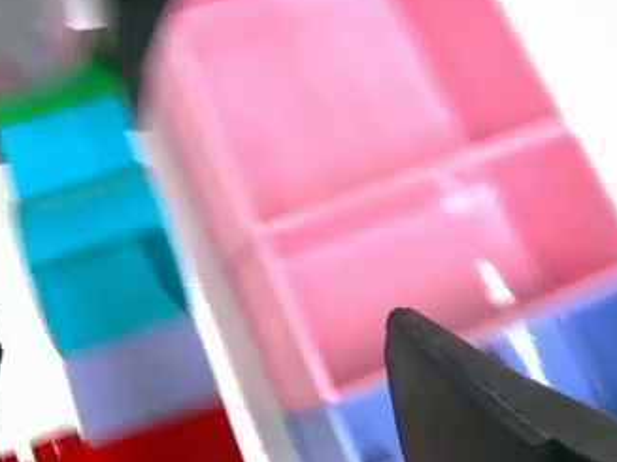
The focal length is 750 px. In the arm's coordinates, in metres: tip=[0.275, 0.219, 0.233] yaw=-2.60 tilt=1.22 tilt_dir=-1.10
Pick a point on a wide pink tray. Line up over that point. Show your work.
Wide pink tray: at (353, 110)
Where the gripper would land: (175, 350)
Offset right in the picture ≈ 0.118 m
Offset up in the picture ≈ 0.167 m
Picture right, in the arm's axes = (cos(yaw), sin(yaw)) = (cos(-2.60), sin(-2.60)) = (-0.857, -0.516)
Picture up, in the arm's axes = (-sin(yaw), cos(yaw)) = (0.516, -0.857)
Move = offset right · picture right + offset up · picture up = 0.118 · (-0.857, -0.516) + 0.167 · (0.516, -0.857) = (-0.015, -0.204) m
New position = tip + move = (0.275, 0.219) + (-0.015, -0.204) = (0.260, 0.015) m
Distance to move = √((-0.015)² + (-0.204)²) = 0.205 m
Lined up before the move (within 0.02 m)? 0.205 ≥ 0.02, so no
